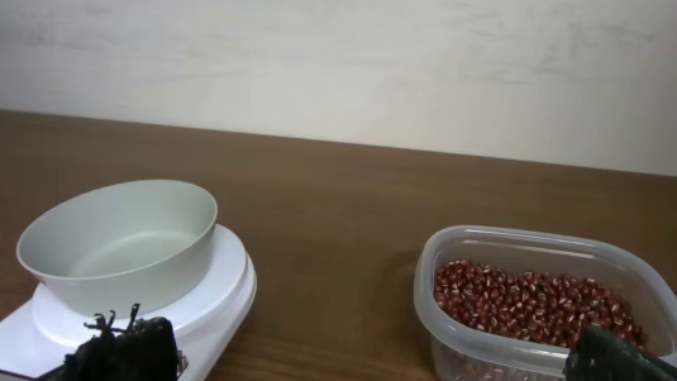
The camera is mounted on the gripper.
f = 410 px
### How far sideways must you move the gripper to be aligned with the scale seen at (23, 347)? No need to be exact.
0.23 meters to the left

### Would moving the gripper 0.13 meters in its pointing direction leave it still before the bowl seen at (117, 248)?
Yes

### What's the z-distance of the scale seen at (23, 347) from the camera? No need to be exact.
Approx. 0.26 meters

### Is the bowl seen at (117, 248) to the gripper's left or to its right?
Left

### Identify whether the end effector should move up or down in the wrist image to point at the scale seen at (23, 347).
Down

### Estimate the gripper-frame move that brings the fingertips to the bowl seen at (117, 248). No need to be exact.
0.21 meters to the left, 0.10 meters down, 0.20 meters forward

